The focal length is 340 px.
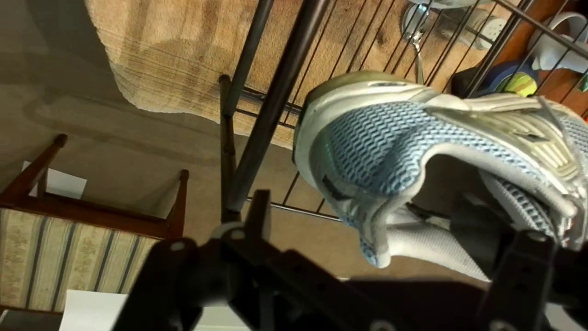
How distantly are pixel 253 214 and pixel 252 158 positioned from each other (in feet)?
0.322

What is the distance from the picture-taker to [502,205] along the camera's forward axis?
0.577 feet

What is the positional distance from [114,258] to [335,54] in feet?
3.131

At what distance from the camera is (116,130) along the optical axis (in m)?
1.305

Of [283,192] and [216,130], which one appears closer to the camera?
[216,130]

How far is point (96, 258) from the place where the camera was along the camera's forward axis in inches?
41.27

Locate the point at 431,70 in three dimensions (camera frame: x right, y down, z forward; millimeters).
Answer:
(220, -158, 551)

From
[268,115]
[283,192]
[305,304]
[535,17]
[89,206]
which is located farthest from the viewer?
[283,192]

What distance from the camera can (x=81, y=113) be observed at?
124.8 cm

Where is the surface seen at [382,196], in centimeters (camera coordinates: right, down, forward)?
(3.8, 1.3, 15.0)

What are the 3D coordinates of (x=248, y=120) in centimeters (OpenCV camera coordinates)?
(-7.8, -7.5, 54.6)

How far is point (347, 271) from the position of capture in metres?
1.996

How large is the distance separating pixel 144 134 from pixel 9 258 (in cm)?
57.5

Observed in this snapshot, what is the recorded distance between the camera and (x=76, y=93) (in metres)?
1.208

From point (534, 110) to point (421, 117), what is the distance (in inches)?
3.38

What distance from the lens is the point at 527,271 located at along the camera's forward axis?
0.090 m

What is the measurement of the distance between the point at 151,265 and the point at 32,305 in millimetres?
1359

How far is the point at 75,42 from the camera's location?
3.672 feet

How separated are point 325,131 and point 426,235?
0.081 meters

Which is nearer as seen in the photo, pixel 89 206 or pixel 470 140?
pixel 470 140

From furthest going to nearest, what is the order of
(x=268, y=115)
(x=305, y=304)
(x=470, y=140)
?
1. (x=268, y=115)
2. (x=470, y=140)
3. (x=305, y=304)

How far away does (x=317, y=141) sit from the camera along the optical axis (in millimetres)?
192

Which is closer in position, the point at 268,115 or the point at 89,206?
the point at 268,115
